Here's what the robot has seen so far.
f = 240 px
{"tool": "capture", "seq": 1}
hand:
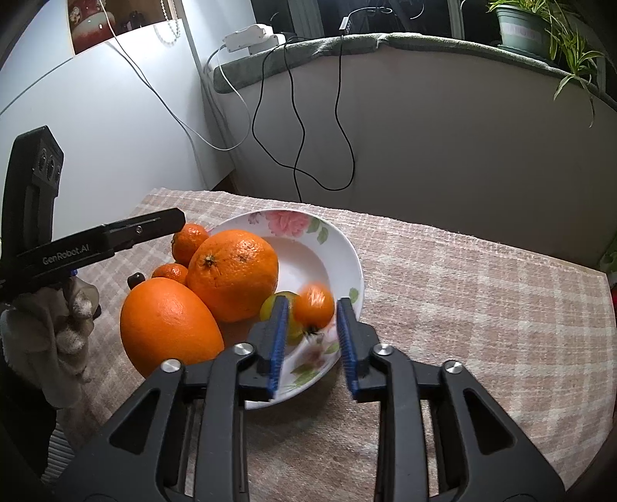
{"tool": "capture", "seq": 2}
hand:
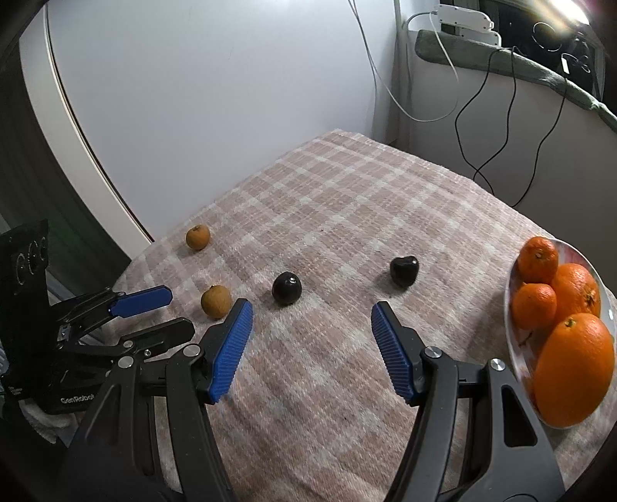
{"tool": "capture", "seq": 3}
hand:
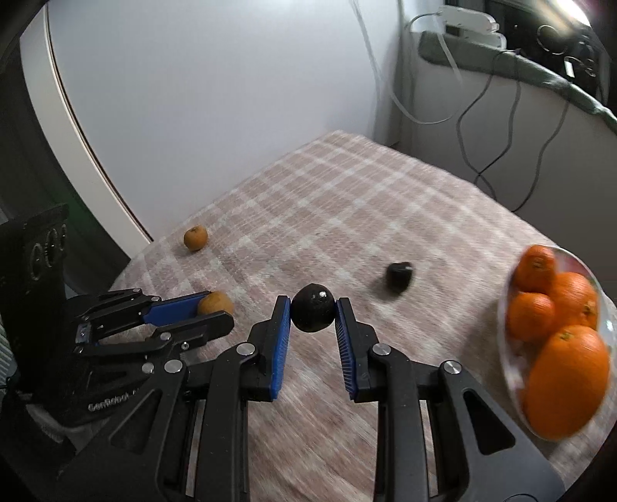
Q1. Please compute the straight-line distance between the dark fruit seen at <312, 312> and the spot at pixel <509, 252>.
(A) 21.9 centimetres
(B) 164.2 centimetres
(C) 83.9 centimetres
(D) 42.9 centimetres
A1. (A)

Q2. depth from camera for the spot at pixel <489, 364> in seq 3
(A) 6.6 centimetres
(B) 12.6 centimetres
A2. (B)

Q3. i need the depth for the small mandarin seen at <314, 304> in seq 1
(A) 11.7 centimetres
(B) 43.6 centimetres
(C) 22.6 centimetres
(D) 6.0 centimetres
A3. (A)

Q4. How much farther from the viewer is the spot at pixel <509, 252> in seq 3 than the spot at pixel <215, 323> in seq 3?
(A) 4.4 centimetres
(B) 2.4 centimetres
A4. (A)

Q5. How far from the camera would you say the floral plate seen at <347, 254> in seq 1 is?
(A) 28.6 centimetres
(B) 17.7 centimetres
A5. (B)

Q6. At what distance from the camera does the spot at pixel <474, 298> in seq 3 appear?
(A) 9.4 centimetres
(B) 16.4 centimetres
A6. (B)

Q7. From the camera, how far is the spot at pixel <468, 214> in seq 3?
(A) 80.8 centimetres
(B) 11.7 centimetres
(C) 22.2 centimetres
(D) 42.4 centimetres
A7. (C)

